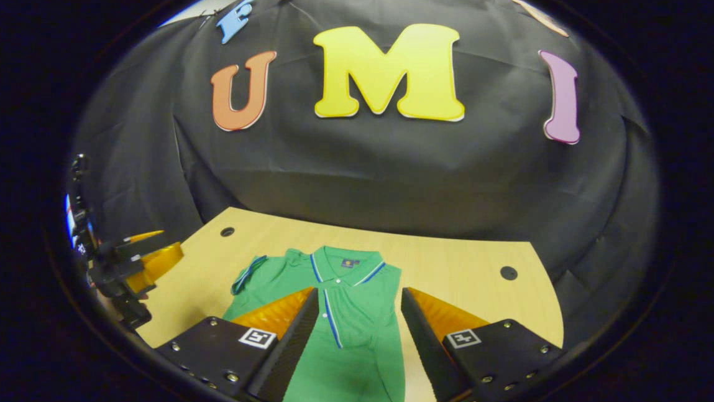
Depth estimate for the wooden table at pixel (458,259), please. 43.5 centimetres
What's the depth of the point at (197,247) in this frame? 48.2 centimetres
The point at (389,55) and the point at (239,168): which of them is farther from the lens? The point at (239,168)
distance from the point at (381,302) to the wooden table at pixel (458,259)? 23.6 centimetres
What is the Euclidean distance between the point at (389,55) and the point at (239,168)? 59.7 centimetres
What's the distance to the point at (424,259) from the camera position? 45.2 centimetres
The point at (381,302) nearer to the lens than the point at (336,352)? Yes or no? No
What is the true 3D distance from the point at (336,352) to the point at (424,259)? 31.8 centimetres
